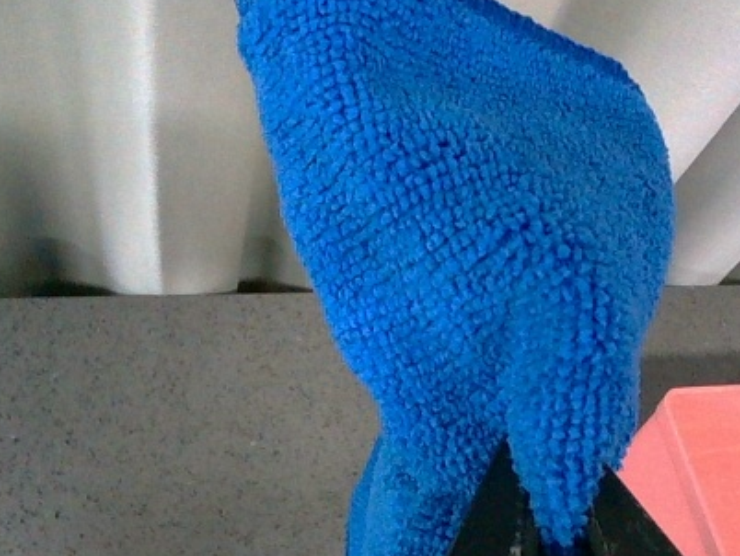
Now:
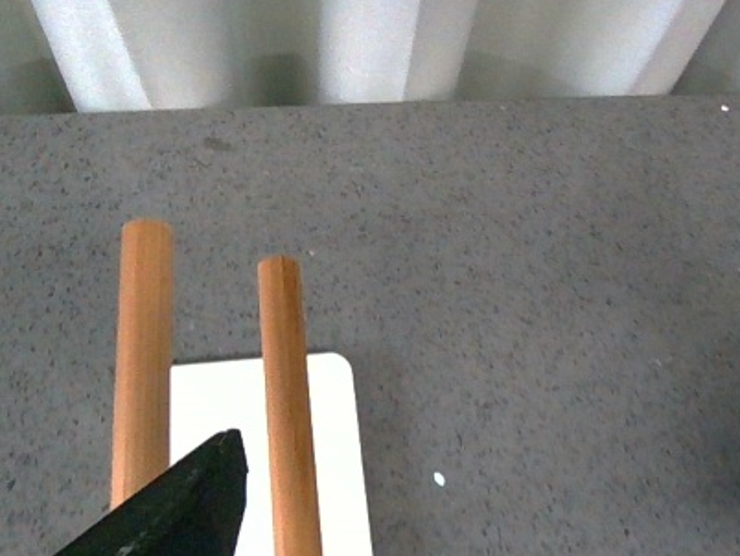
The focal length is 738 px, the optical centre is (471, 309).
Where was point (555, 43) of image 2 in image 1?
[85, 246]
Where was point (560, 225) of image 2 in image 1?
[24, 433]
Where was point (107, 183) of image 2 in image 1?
out of view
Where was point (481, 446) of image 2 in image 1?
out of view
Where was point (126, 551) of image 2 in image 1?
on the gripper
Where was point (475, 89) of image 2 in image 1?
[3, 284]
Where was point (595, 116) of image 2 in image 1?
[113, 319]
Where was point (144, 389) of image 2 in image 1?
out of view
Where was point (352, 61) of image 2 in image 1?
out of view
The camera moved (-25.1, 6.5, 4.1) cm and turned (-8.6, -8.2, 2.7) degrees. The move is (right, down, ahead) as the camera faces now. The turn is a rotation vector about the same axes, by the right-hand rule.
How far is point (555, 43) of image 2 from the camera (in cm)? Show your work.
In image 1: (85, 246)
Lens distortion: small
With the camera's turn undone = (85, 246) rotated by (8.6, 8.2, -2.7) degrees = (199, 155)
Parallax in x = 199 - 555 = -356 px
Pixels from centre = 199 - 471 = -272 px
Depth = (focal length × move right - pixels from centre × move ahead) / parallax = (738 × (-25.1) - (-272) × 4.1) / (-356) = (-18523.8 - (-1115.2)) / (-356) = -17408.6 / (-356) = 48.9 cm
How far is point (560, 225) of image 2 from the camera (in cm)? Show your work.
In image 1: (24, 433)
Lens distortion: small
With the camera's turn undone = (24, 433) rotated by (8.6, 8.2, -2.7) degrees = (166, 333)
Parallax in x = 166 - 560 = -394 px
Pixels from centre = 166 - 471 = -305 px
Depth = (focal length × move right - pixels from centre × move ahead) / parallax = (738 × (-25.1) - (-305) × 4.1) / (-394) = (-18523.8 - (-1250.5)) / (-394) = -17273.3 / (-394) = 43.8 cm
